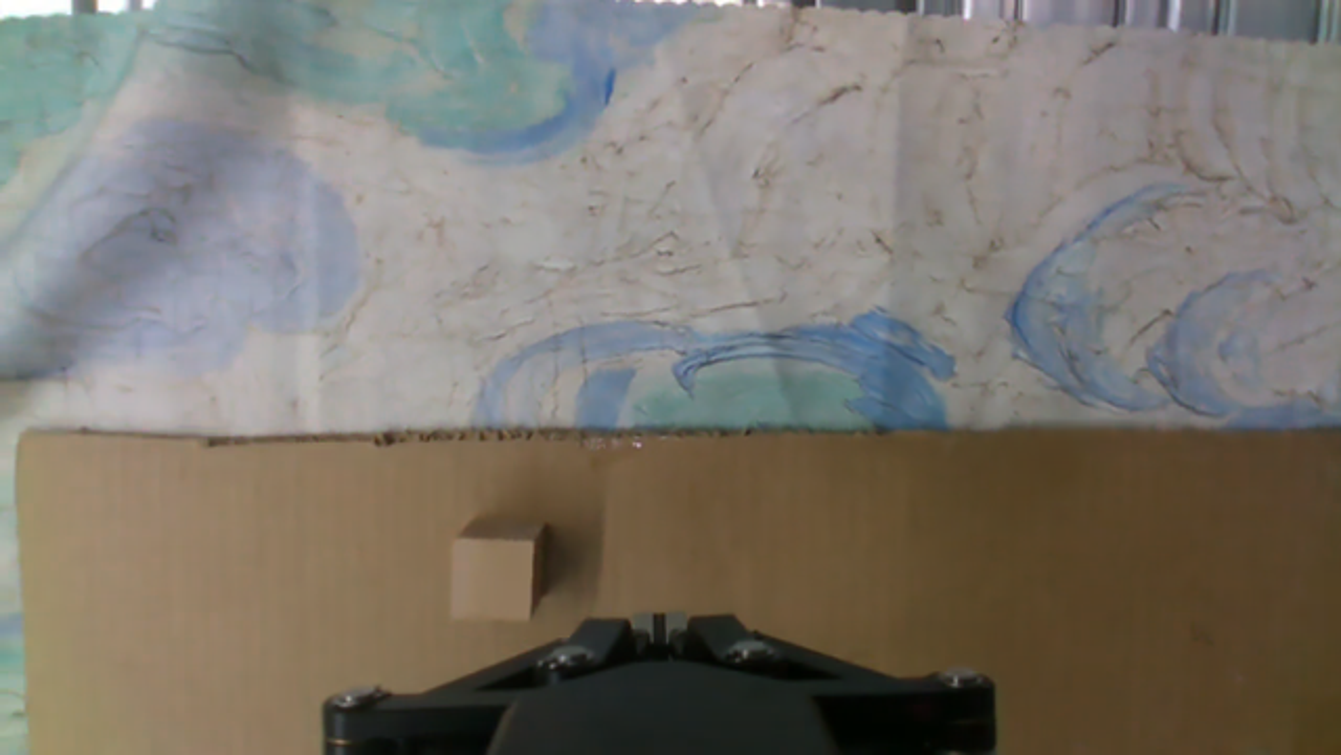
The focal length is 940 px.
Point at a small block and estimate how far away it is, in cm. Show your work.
Position in the image: (499, 544)
Edges: (451, 567), (541, 573)
Size in the image = √((541 - 451)² + (573 - 567)²) = 90 px
Physical size ≈ 3.5 cm
Distance = focal length · physical size / size in the image = 940 · 3.5 / 90 = 36.6 cm
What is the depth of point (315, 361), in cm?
39.5
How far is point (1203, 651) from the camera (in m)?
0.395
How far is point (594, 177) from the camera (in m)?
0.386
